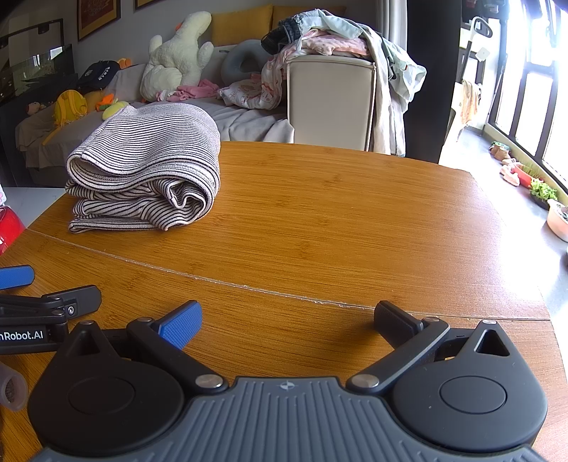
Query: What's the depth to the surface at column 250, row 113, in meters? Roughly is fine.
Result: I'd say 0.79 meters.
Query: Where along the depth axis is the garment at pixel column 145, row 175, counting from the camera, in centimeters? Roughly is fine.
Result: Maybe 19 centimeters.
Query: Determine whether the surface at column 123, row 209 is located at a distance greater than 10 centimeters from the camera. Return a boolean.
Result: true
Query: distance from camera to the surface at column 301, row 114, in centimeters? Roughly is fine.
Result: I'd say 69 centimeters.
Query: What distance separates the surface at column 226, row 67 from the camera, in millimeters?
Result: It's 1088 millimeters away.
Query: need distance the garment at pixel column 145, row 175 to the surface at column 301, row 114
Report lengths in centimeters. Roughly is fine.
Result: Roughly 60 centimeters in a straight line.
